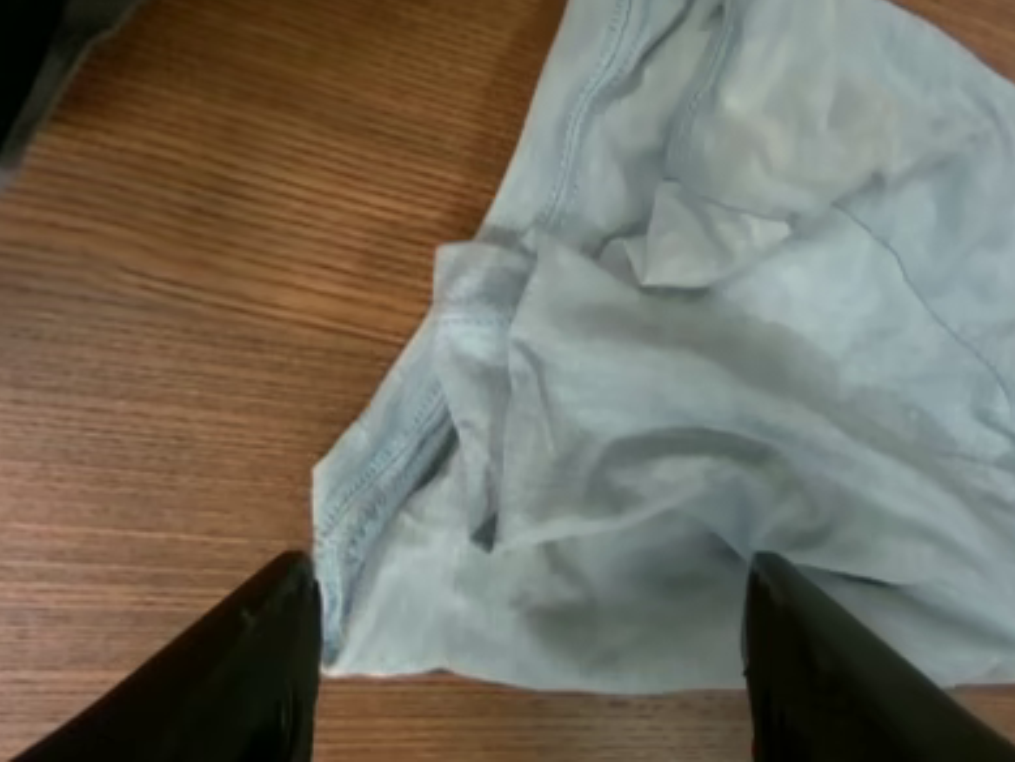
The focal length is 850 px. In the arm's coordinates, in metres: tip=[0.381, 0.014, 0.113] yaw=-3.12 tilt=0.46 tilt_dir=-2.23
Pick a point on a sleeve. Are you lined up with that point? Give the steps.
Sleeve: at (823, 343)
Spot straight below the gripper: (388, 381)
Error right in the picture ≈ 0.130 m
Error up in the picture ≈ 0.003 m
Picture right, in the arm's axes = (cos(yaw), sin(yaw)) = (cos(-3.12), sin(-3.12)) = (-1.000, -0.022)
Picture up, in the arm's axes = (-sin(yaw), cos(yaw)) = (0.022, -1.000)
Move = error right × picture right + error up × picture up = 0.130 × (-1.000, -0.022) + 0.003 × (0.022, -1.000) = (-0.130, -0.006) m
New position = tip + move = (0.381, 0.014) + (-0.130, -0.006) = (0.251, 0.008) m
Distance to move = √((-0.130)² + (-0.006)²) = 0.130 m
Lined up (within 0.02 m)? 0.130 ≥ 0.02, so no
